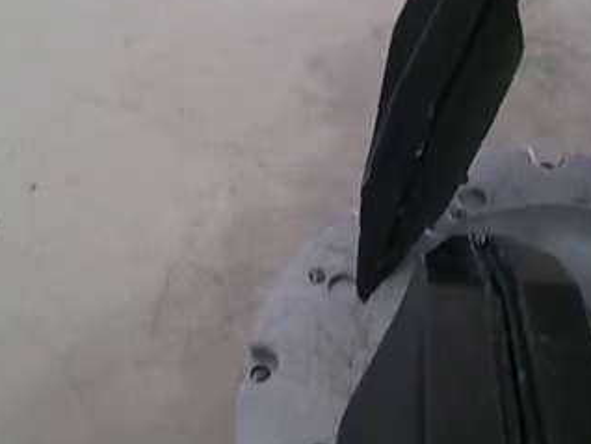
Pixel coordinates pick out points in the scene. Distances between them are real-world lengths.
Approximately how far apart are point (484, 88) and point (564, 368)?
0.200 feet

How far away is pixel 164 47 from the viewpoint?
0.659ft

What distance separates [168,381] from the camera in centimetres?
13.7

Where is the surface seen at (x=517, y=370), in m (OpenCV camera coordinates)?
(0.020, 0.013, 0.063)

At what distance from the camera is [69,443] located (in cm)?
13.2

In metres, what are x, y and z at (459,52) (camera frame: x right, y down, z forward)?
(0.024, -0.025, 0.105)

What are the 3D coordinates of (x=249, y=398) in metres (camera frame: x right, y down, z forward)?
(-0.006, 0.026, 0.109)

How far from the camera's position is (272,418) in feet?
0.349

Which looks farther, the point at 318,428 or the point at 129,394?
the point at 129,394

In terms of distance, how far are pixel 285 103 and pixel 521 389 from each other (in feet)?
0.434

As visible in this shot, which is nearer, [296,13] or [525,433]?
[525,433]

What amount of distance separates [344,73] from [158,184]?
2.17 inches

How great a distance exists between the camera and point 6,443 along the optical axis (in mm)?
134

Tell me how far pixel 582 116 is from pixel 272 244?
3.31 inches

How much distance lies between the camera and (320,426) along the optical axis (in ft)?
0.340

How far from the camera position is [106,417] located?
134 mm

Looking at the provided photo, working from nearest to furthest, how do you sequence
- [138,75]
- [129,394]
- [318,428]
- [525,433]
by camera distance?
[525,433]
[318,428]
[129,394]
[138,75]

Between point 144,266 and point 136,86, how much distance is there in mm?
58

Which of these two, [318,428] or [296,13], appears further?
[296,13]

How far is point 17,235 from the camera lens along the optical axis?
16.5cm

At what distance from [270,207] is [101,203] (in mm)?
37

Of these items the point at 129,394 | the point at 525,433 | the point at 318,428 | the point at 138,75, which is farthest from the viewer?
the point at 138,75

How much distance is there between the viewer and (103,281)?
6.07 inches
